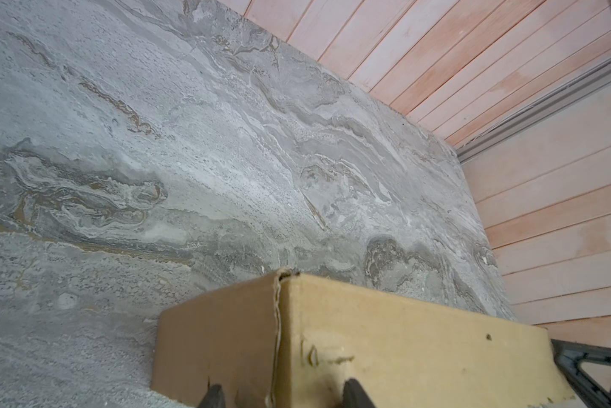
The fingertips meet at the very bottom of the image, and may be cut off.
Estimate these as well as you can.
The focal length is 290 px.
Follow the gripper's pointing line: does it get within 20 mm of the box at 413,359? no
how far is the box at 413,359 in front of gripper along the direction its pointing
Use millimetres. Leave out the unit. 26
